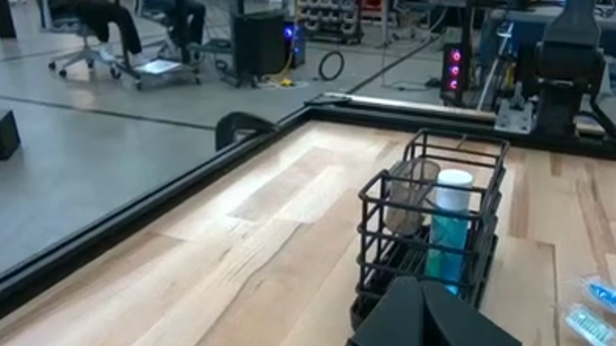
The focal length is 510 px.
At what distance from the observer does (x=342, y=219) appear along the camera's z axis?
550mm

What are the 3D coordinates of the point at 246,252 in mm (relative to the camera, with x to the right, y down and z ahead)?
(-57, 76, 488)

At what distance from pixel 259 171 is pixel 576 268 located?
39.6 centimetres

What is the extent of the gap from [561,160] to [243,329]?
1.823 ft

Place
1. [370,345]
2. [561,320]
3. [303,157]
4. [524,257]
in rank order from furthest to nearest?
[303,157] → [524,257] → [561,320] → [370,345]

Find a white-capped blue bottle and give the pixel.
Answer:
[452,221]

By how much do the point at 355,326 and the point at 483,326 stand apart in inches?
12.26

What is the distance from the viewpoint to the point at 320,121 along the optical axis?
2.903 feet

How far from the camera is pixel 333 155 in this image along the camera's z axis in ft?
2.392

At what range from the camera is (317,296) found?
418 millimetres

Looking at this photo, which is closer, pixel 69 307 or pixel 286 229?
pixel 69 307

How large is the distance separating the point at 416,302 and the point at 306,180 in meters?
0.556

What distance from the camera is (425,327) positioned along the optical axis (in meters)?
0.082

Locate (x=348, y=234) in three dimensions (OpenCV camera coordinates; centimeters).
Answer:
(4.3, 6.3, 52.1)

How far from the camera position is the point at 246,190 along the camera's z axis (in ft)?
2.028

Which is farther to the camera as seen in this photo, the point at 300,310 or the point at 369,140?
the point at 369,140

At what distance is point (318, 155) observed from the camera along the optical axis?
729mm

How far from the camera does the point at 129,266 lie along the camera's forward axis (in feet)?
1.527
